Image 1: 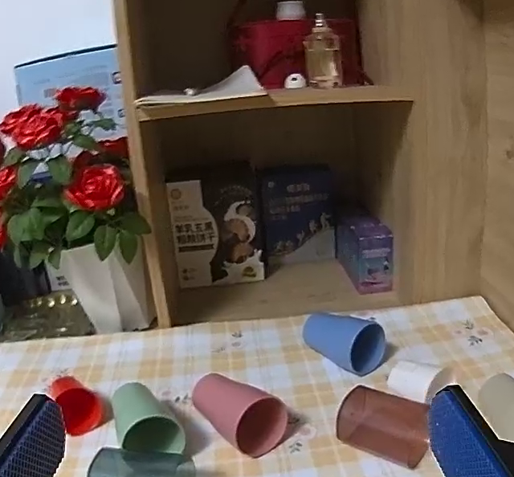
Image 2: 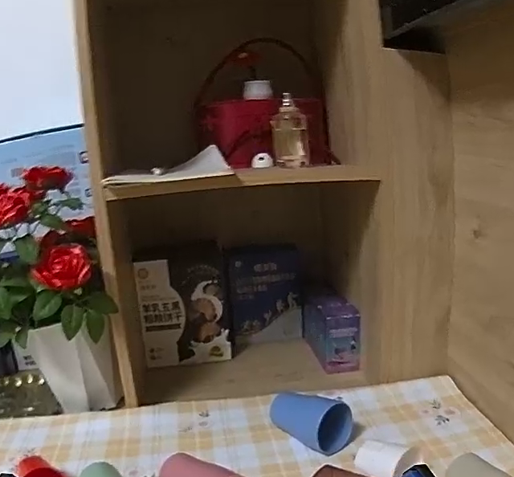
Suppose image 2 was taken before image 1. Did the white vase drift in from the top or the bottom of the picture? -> the bottom
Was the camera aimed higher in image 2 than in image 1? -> yes
